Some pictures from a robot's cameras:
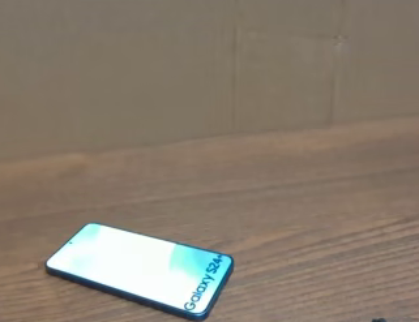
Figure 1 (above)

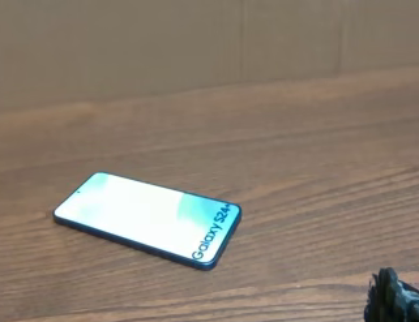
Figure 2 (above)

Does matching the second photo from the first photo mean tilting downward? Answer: yes
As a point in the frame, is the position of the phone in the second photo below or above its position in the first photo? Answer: above
